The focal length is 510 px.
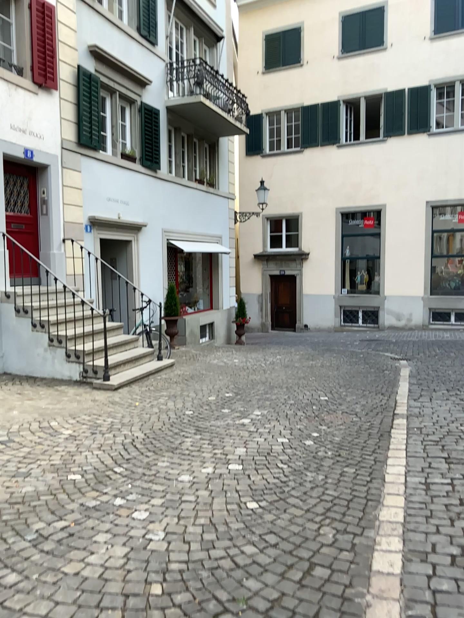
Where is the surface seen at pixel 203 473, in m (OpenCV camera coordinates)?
(-0.22, 1.25, 3.84)

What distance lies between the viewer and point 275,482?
145 inches

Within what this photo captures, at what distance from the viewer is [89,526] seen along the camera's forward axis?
9.72ft

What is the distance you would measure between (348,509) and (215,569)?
3.57 feet

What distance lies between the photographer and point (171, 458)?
4152mm

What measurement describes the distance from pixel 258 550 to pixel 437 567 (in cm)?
90

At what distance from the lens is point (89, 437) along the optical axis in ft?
15.5

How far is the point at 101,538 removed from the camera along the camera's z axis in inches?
111

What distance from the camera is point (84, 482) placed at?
3.64 metres

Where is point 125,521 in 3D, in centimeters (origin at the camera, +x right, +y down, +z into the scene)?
(-63, 127, 303)

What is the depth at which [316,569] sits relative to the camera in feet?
8.36

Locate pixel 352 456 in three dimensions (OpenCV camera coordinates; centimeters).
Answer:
(99, 124, 425)

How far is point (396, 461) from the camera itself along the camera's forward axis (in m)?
4.14

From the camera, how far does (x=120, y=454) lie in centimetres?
427
